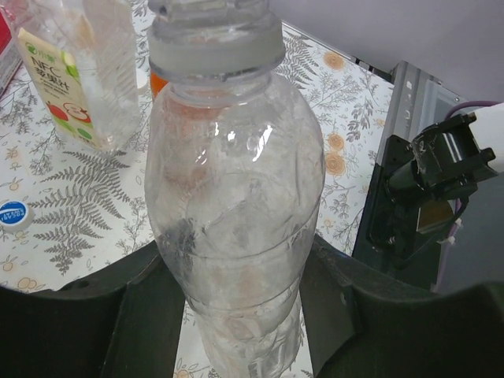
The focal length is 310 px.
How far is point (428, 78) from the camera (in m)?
0.602
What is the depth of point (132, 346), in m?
0.075
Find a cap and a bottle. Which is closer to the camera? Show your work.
Cap: pixel (16, 214), depth ~ 31.5 cm
Bottle: pixel (235, 171), depth ~ 7.6 cm
Comparison: 7.6 < 31.5
Answer: bottle
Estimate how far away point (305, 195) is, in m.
0.090
